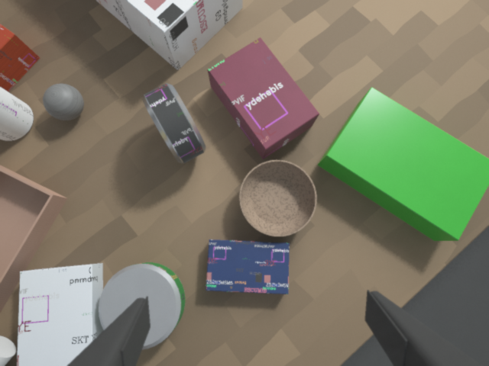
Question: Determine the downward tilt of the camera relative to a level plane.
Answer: approximately 79 deg

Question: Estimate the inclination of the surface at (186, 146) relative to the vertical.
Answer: approximately 31 deg

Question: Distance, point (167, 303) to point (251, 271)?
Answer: approximately 9.3 cm

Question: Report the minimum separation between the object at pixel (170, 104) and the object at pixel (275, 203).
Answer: approximately 5.4 cm

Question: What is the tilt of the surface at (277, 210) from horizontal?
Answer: approximately 0 deg

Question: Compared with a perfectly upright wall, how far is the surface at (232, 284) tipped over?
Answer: approximately 90 deg

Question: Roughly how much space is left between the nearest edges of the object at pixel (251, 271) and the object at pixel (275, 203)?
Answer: approximately 0.8 cm

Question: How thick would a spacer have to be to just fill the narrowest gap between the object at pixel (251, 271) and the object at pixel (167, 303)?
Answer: approximately 2.6 cm

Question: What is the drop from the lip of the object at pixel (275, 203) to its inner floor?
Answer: approximately 2.5 cm

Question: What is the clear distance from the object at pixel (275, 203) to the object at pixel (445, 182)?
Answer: approximately 2.6 cm

